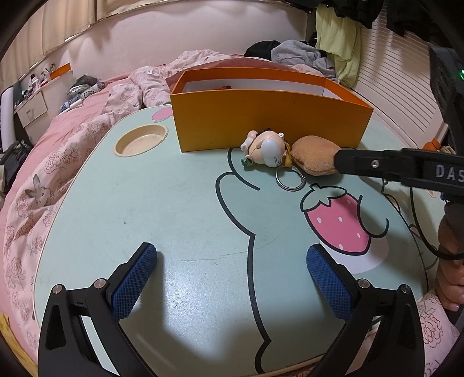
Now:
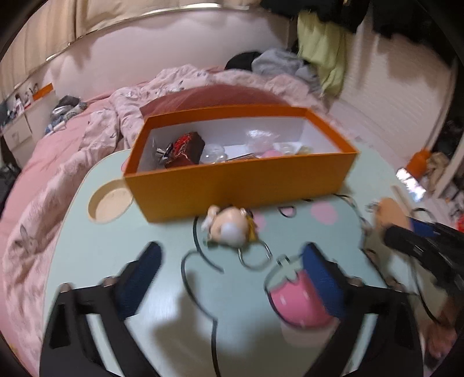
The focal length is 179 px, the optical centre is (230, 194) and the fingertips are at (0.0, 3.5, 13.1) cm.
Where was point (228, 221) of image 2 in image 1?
[268, 138]
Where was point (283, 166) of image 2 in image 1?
[311, 106]
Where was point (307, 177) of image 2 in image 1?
[331, 122]
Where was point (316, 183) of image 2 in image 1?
[338, 131]
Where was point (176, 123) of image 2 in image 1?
[210, 78]
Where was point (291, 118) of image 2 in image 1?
[313, 86]
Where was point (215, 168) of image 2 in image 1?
[256, 94]
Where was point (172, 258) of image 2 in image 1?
[206, 178]
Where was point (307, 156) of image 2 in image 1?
[331, 99]
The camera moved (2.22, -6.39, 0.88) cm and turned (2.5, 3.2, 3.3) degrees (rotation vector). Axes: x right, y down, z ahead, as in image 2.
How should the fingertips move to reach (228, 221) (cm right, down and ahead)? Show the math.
In image 1: (268, 138)
Lens distortion: small
With the camera's turn undone = (268, 138) rotated by (-2.5, -3.2, -3.3) degrees = (254, 145)
Disparity in y = 145 - 221 = -76 px
Pixels from centre = 145 - 194 = -49 px
Depth = (focal length * move down - pixels from centre * move ahead) / disparity = (179 * (-6.39) - (-49) * 0.88) / (-76) = (-1143.81 - (-43.12)) / (-76) = -1100.69 / (-76) = 14.5 cm
Right of the camera = (x - centre x) * depth / focal length = (228 - 230) * 14.5 / 179 = -0.2 cm
Down from the camera = (y - centre y) * depth / focal length = (221 - 194) * 14.5 / 179 = 2.2 cm
Offset = (right, down, depth) - fingertips = (-0.2, 2.2, 14.5) - (0.0, 3.5, 13.1) = (-0.2, -1.3, 1.4) cm
Is that point where the fingertips would close? no
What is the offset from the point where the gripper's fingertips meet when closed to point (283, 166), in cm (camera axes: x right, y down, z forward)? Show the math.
In image 1: (311, 106)
Lens distortion: too large to triangulate
Depth ≈ 14.7 cm
Right of the camera ≈ 4.5 cm
Down from the camera ≈ -2.4 cm
Offset = (right, down, depth) - fingertips = (4.5, -2.4, 14.7) - (0.0, 3.5, 13.1) = (4.5, -5.9, 1.6) cm
Is that point where the fingertips would close? no
